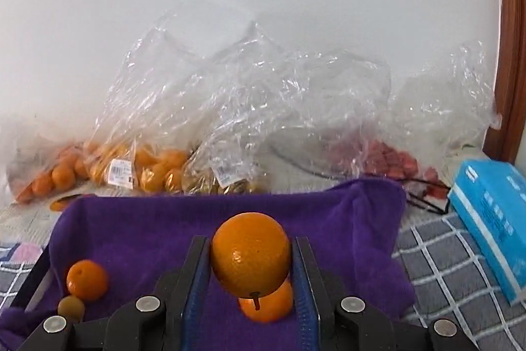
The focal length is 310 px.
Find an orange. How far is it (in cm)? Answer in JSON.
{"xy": [251, 259], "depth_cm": 10.4}
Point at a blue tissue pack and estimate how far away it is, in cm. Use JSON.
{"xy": [501, 227], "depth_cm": 21.6}
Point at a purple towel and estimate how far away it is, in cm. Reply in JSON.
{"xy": [139, 238], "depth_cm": 32.6}
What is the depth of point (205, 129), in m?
0.408
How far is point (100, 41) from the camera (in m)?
0.418
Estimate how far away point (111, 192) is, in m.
0.419
